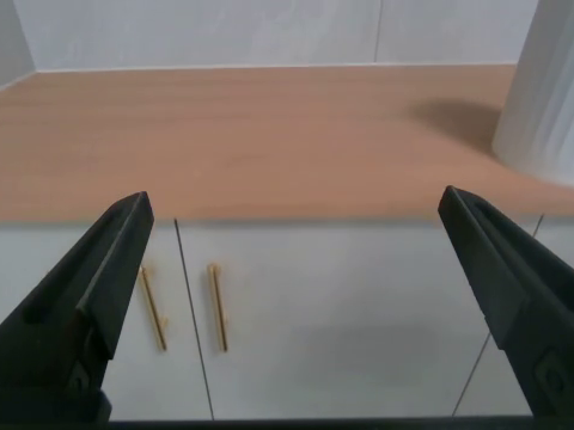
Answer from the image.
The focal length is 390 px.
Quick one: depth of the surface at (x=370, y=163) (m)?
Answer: 0.46m
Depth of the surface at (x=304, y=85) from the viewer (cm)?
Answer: 74cm
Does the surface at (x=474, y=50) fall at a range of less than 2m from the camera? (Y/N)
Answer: Y
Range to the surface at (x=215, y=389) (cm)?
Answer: 61cm
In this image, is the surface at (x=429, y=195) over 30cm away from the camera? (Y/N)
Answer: Y
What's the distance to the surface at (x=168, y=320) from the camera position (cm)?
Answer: 50cm
